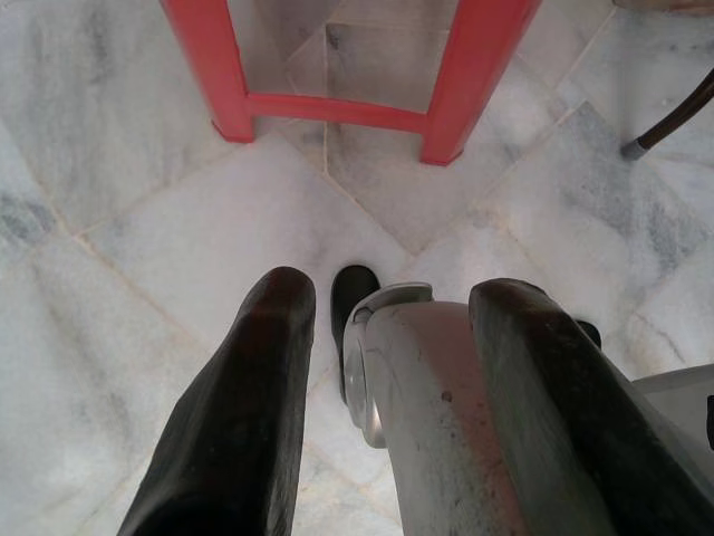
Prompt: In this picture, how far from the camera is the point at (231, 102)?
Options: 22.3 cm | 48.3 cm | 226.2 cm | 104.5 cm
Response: 48.3 cm

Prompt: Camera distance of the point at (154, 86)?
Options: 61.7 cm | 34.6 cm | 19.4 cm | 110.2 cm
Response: 61.7 cm

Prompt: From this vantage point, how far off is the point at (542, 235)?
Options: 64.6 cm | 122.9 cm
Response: 64.6 cm

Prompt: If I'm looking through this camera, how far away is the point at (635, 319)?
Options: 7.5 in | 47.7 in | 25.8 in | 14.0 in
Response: 25.8 in

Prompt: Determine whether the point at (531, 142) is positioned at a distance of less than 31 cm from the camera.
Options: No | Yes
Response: No

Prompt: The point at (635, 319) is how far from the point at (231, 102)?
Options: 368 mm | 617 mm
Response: 617 mm

